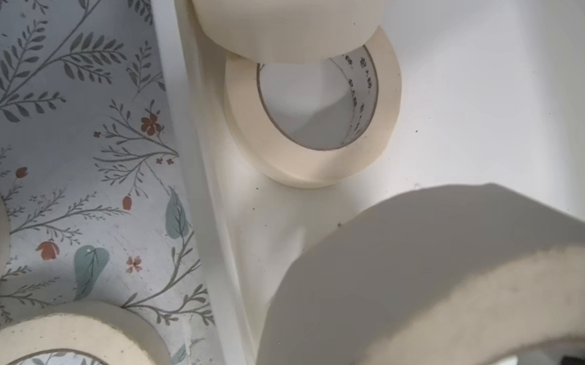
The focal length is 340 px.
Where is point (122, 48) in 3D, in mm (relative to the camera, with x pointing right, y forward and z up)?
(-110, 235, 80)

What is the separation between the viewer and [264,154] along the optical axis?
21.3 cm

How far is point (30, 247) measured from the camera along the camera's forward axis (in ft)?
0.69

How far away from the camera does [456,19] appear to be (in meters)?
0.29

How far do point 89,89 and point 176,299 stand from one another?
13.8 cm

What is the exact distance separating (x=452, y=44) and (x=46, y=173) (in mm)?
306

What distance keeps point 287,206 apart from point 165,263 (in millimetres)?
90

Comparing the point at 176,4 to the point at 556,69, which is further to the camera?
the point at 556,69

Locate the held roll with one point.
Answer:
[474, 259]

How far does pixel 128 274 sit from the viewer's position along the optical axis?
0.22 metres

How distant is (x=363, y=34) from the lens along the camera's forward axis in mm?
191

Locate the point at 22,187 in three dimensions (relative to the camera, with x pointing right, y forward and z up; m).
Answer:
(-0.164, 0.214, -0.004)

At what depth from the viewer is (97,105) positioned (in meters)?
0.23

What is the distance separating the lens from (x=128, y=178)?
227 mm

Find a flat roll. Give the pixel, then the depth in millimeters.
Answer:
(311, 126), 253 millimeters

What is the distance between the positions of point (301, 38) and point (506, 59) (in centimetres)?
21.1

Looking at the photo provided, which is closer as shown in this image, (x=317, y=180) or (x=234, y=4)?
(x=234, y=4)

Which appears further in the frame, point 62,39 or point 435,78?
point 435,78

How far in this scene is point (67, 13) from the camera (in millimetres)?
231
